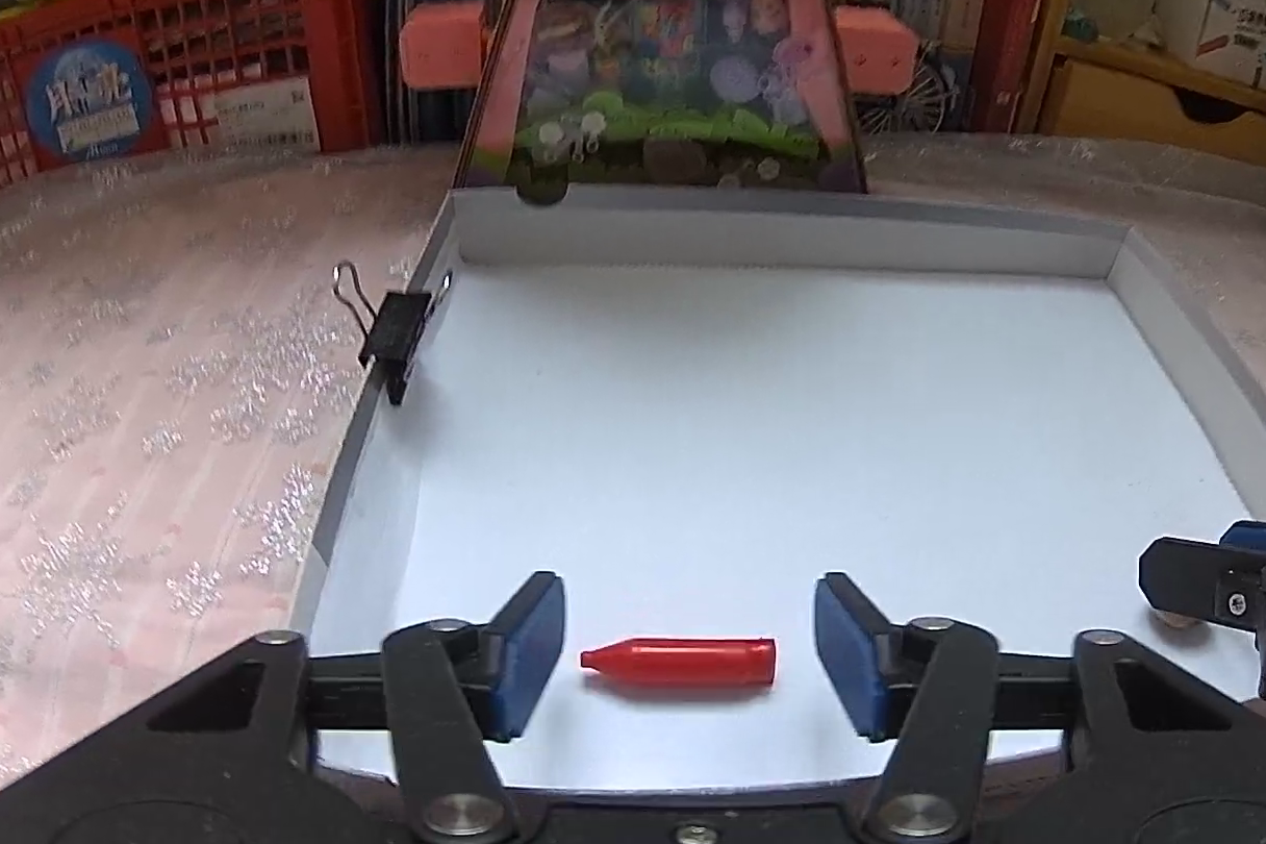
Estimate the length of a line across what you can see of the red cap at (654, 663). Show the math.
Real span ≈ 4.6 cm
Edge pixels: (580, 663), (776, 663)
Span in the image = 776 - 580 = 196 px
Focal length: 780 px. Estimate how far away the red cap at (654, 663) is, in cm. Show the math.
Distance = focal length · real span / span in the image = 780 · 4.6 / 196 = 18.3 cm
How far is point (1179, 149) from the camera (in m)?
0.401
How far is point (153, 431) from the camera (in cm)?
22.3
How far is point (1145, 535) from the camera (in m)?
0.223
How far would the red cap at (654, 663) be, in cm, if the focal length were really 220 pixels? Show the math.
Distance = focal length · real span / span in the image = 220 · 4.6 / 196 = 5.2 cm
